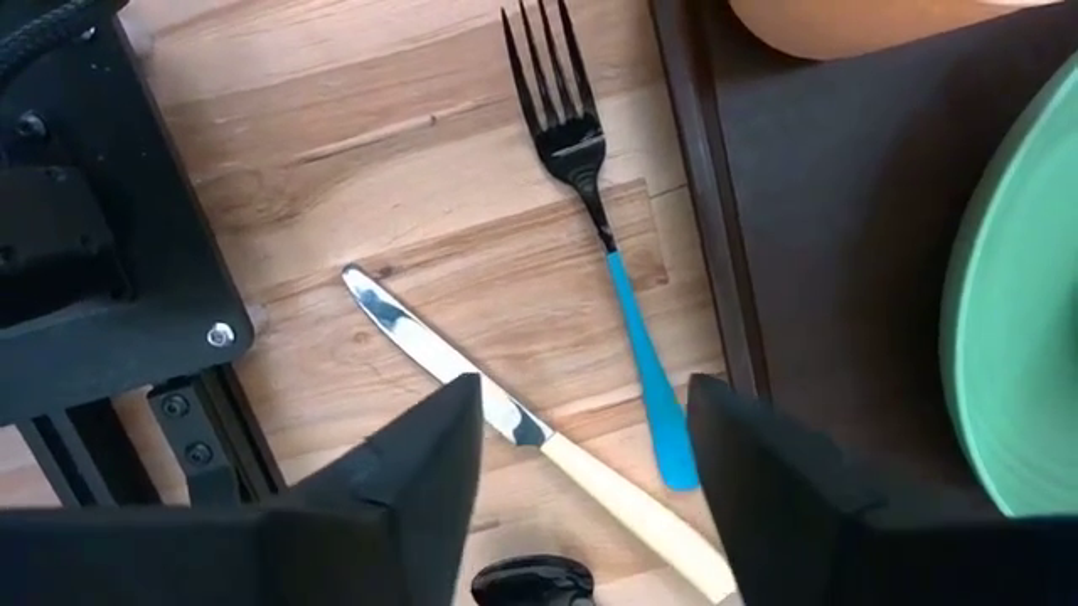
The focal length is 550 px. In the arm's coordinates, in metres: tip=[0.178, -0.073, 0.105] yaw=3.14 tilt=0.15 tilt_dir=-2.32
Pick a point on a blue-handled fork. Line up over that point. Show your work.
Blue-handled fork: at (608, 253)
Where the gripper would land: (541, 290)
Offset right in the image ≈ 0.025 m
Offset up in the image ≈ 0.015 m
Image right, in the arm's axes = (cos(yaw), sin(yaw)) = (cos(3.14), sin(3.14)) = (-1.000, 0.002)
Image up, in the arm's axes = (-sin(yaw), cos(yaw)) = (-0.002, -1.000)
Move = offset right × image right + offset up × image up = 0.025 × (-1.000, 0.002) + 0.015 × (-0.002, -1.000) = (-0.025, -0.015) m
Goal = tip + move = (0.178, -0.073) + (-0.025, -0.015) = (0.153, -0.088) m
Distance to move = √((-0.025)² + (-0.015)²) = 0.029 m
Lined up before moving (within 0.02 m)? 0.029 ≥ 0.02, so no
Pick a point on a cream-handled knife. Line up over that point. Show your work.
Cream-handled knife: at (504, 419)
Where the gripper would land: (541, 290)
Offset right in the image ≈ -0.017 m
Offset up in the image ≈ -0.054 m
Image right, in the arm's axes = (cos(yaw), sin(yaw)) = (cos(3.14), sin(3.14)) = (-1.000, 0.002)
Image up, in the arm's axes = (-sin(yaw), cos(yaw)) = (-0.002, -1.000)
Move = offset right × image right + offset up × image up = -0.017 × (-1.000, 0.002) + (-0.054) × (-0.002, -1.000) = (0.017, 0.054) m
Goal = tip + move = (0.178, -0.073) + (0.017, 0.054) = (0.195, -0.019) m
Distance to move = √(0.017² + 0.054²) = 0.057 m
Lined up before moving (within 0.02 m)? 0.057 ≥ 0.02, so no
